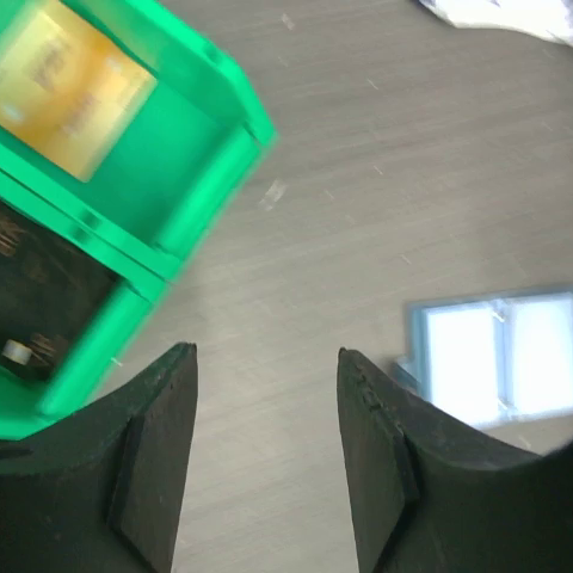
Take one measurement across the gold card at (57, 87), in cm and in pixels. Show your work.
True size ≈ 8.7 cm
Endpoints: (20, 139), (98, 31)
Size in the image = √((98 - 20)² + (139 - 31)²) = 133 px
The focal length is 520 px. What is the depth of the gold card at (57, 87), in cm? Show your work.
Depth = focal length × true size / size in the image = 520 × 8.7 / 133 = 34.0 cm
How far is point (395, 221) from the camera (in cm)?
39.0
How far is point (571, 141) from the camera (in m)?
0.418
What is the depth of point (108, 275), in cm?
33.6
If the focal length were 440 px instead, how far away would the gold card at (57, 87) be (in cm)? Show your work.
Depth = focal length × true size / size in the image = 440 × 8.7 / 133 = 28.8 cm
